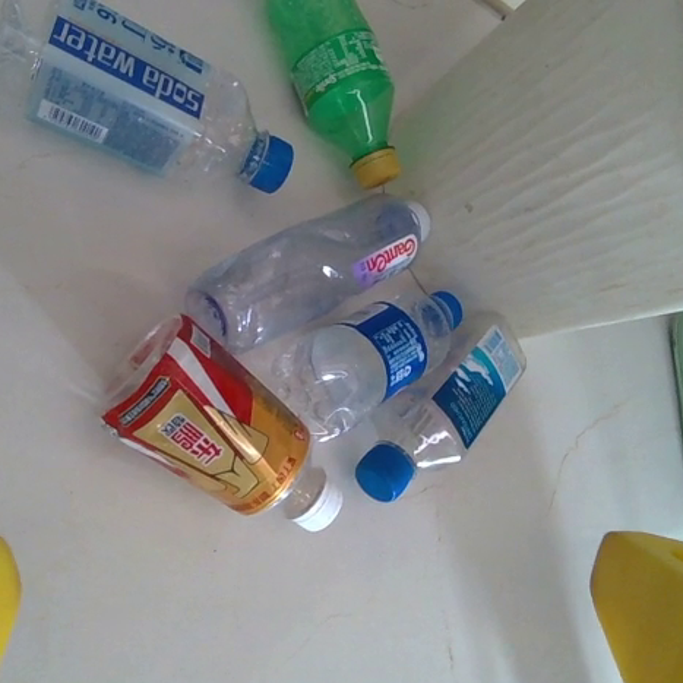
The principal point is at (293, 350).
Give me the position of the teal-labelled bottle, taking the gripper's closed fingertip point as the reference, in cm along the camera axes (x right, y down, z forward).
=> (2.2, -22.7, 27.0)
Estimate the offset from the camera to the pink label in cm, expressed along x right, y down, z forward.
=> (6.5, -5.9, 35.9)
